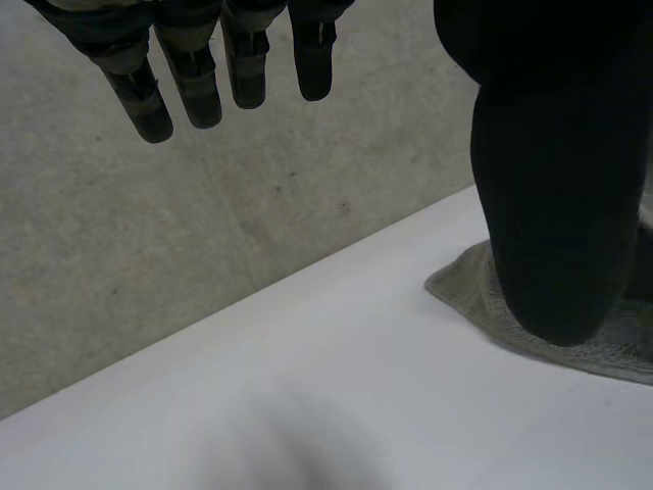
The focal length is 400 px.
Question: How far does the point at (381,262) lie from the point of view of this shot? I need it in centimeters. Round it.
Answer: Approximately 65 cm.

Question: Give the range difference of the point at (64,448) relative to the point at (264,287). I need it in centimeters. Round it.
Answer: Approximately -30 cm.

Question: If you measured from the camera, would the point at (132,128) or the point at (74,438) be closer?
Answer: The point at (74,438).

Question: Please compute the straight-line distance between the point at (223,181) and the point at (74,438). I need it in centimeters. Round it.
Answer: Approximately 41 cm.

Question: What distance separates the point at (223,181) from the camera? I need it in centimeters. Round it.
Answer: Approximately 67 cm.

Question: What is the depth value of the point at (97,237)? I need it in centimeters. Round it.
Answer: Approximately 59 cm.

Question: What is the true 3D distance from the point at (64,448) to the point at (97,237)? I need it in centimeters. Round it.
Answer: Approximately 30 cm.

